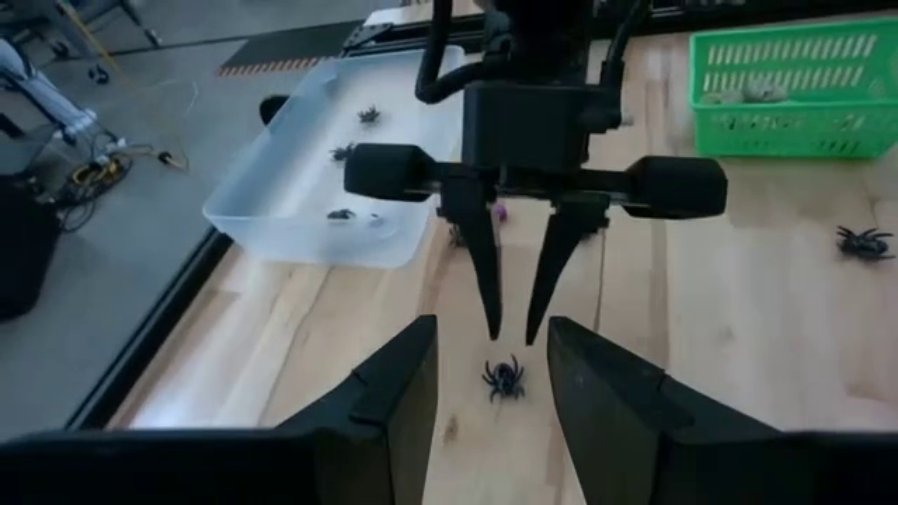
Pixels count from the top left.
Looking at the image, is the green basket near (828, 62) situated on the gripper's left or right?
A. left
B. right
B.
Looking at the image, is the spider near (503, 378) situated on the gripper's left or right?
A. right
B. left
A.
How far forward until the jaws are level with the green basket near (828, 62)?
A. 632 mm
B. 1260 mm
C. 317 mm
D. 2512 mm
C.
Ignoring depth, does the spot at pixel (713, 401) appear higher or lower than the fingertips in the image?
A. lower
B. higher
A.
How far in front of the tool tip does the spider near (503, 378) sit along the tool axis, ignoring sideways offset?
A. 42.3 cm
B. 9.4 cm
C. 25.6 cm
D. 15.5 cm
D.
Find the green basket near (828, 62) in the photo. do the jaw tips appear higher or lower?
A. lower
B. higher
A.
